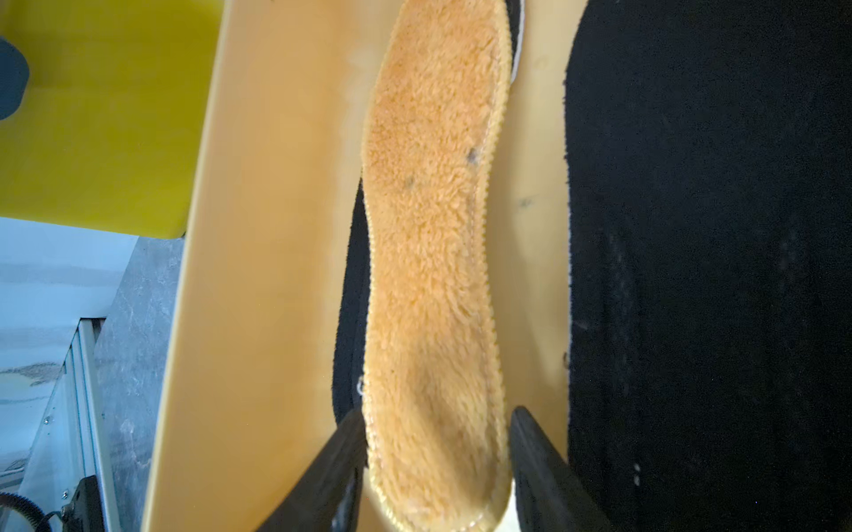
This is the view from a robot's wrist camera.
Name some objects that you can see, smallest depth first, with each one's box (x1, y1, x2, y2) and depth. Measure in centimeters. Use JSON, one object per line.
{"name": "black insole", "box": [565, 0, 852, 530], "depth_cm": 8.6}
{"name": "yellow plastic bin", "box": [142, 0, 584, 532], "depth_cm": 12.8}

